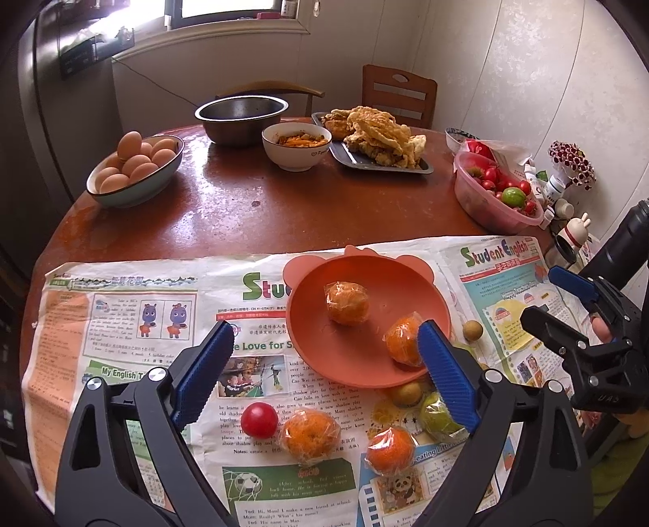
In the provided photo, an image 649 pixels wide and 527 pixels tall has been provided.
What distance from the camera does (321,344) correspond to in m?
0.210

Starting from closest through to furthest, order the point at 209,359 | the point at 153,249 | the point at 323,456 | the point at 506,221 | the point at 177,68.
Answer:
the point at 209,359
the point at 323,456
the point at 153,249
the point at 506,221
the point at 177,68

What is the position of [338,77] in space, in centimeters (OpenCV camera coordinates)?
(6.8, -90.6, 100.7)

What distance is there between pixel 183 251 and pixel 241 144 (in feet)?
0.838

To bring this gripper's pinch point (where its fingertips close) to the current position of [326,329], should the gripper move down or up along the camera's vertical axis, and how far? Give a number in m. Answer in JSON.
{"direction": "down", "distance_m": 0.030}

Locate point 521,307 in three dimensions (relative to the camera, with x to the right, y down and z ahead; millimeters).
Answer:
(283, 70, 273)

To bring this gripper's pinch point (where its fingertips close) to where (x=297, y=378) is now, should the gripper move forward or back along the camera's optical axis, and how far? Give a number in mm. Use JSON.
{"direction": "forward", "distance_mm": 63}

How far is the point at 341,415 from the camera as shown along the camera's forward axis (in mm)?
178

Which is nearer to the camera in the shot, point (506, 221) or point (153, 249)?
point (153, 249)

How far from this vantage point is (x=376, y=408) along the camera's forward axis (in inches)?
7.24

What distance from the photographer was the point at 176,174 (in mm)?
360

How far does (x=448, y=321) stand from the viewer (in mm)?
218

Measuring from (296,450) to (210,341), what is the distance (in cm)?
10.7

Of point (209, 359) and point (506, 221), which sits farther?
point (506, 221)

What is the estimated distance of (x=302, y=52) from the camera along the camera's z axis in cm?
85.6

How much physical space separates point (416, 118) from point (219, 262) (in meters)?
1.251

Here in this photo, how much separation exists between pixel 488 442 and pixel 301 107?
50.57 inches

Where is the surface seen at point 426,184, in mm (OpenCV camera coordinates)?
(192, -141, 431)

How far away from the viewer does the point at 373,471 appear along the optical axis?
14.7 centimetres

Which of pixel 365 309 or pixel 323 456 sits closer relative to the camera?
pixel 323 456

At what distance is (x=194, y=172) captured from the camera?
367mm

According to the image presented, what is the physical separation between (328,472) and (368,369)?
0.099 metres

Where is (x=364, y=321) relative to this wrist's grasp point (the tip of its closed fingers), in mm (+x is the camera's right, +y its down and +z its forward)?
(39, 25, 103)

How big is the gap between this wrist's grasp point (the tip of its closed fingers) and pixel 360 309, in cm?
8.7

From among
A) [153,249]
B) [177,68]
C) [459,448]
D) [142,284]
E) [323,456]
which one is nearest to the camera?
[323,456]

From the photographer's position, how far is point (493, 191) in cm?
37.0

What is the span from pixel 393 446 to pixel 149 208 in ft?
1.334
